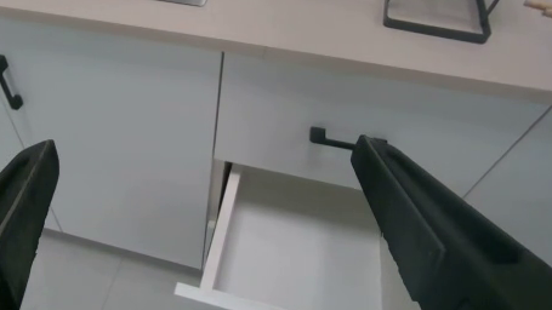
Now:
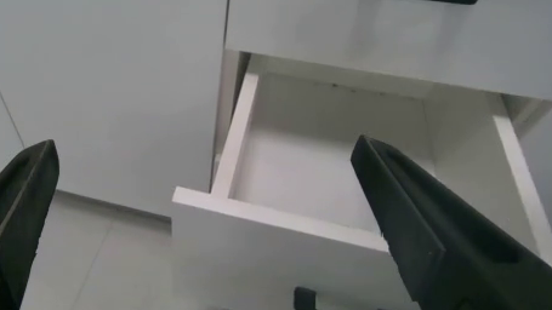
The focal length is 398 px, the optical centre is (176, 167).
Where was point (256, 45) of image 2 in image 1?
[237, 158]
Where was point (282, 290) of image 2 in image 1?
out of view
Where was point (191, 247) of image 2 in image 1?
out of view
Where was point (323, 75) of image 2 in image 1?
hidden
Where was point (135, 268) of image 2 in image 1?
[141, 301]
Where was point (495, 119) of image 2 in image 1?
hidden
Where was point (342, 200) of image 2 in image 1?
[304, 266]
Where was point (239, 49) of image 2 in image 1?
[224, 159]
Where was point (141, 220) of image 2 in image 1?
[145, 259]
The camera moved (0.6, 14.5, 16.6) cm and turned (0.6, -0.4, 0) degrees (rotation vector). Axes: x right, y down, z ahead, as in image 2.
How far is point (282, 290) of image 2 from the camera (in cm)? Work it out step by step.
Match in image 1: out of view, so can't triangulate
Depth by eye ≈ 41.5 cm
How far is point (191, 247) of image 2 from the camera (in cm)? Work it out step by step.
Match in image 1: out of view, so can't triangulate
Depth by eye ≈ 40.5 cm
